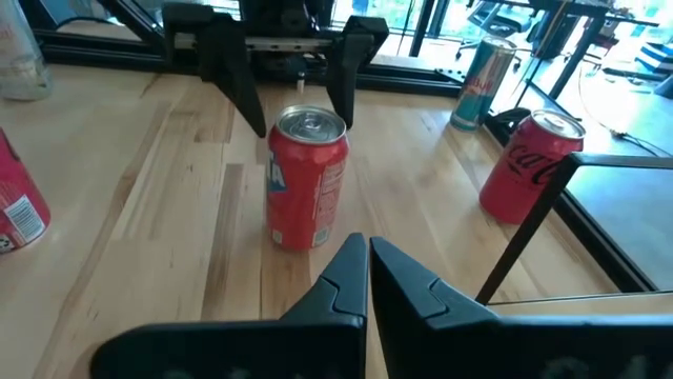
Camera-to-spot at pixel (x=425, y=172) range?
1) 45.2 cm
2) 98.4 cm
3) 214.0 cm
1)

How much distance separates the camera from the spot at pixel (x=417, y=164)?
1) 22.7 cm
2) 32.4 cm
3) 46.2 cm
3)

Let me know the depth of the spot at pixel (x=343, y=96).
1) 14.5 cm
2) 7.3 cm
3) 28.5 cm
4) 56.0 cm
3)

Does the spot at pixel (x=337, y=47) or the spot at pixel (x=632, y=42) sit farther from the camera?
1) the spot at pixel (x=632, y=42)
2) the spot at pixel (x=337, y=47)
1)

Find the distance between the spot at pixel (x=343, y=96) and the spot at pixel (x=68, y=276).
1) 49.7 cm
2) 26.3 cm
2)

At what distance from the camera does the spot at pixel (x=68, y=276) appear?
1) 39.6 cm
2) 26.8 cm
3) 58.5 cm
4) 86.3 cm
2)

What's the z-distance of the spot at pixel (x=278, y=257) from the camera?
1) 18.2 cm
2) 31.5 cm
2)

Judging from the image, how far is the spot at pixel (x=425, y=172) from the spot at pixel (x=632, y=42)?
1) 842.0 cm
2) 443.2 cm
2)

